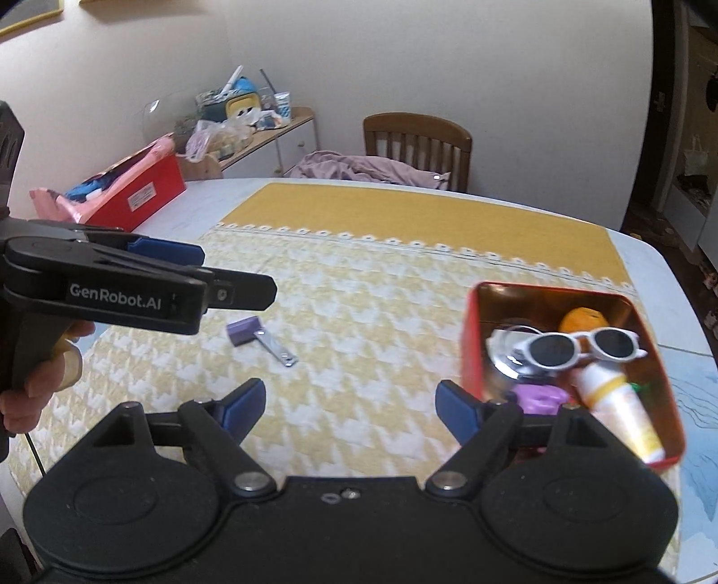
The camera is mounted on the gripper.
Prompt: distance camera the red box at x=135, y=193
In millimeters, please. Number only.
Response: 597

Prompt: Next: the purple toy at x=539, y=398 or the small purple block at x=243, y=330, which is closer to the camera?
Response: purple toy

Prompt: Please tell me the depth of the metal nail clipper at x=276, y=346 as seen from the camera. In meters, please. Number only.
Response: 0.332

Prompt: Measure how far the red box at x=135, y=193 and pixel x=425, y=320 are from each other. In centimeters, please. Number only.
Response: 66.5

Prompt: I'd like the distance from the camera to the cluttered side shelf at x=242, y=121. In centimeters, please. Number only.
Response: 92.4

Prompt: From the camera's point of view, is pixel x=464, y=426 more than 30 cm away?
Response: no

